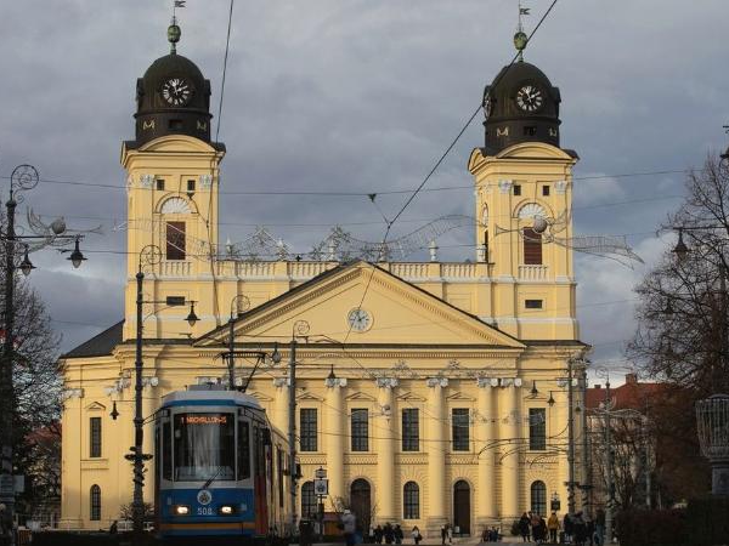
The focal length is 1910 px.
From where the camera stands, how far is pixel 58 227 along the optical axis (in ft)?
125

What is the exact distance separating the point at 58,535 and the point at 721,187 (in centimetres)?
1939

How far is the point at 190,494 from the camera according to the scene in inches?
1400

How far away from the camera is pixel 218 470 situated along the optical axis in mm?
35863

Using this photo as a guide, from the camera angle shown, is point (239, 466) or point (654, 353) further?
point (654, 353)

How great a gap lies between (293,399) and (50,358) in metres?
11.3

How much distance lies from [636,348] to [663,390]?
66.5 inches

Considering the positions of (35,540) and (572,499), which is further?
(572,499)

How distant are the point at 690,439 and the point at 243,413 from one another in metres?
19.8

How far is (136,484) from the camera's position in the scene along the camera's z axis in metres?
51.2

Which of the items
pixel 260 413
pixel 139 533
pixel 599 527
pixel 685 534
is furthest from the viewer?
pixel 599 527

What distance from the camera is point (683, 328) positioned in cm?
4960

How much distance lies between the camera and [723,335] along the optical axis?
160ft

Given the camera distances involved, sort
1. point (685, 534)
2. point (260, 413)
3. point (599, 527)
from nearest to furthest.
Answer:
point (685, 534)
point (260, 413)
point (599, 527)

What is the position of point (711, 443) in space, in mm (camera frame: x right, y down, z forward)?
(6547, 3222, 35957)

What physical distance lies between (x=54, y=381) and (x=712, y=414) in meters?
26.3

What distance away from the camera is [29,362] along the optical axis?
48.6 meters

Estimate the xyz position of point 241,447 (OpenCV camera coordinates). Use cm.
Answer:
(-234, 331, 3620)

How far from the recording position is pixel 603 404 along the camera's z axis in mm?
66134

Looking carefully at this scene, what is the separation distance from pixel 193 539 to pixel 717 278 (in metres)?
19.3

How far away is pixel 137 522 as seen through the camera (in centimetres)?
5029

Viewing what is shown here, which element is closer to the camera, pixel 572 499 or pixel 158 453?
pixel 158 453

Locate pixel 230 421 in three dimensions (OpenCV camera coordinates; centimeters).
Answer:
(-255, 282, 3621)
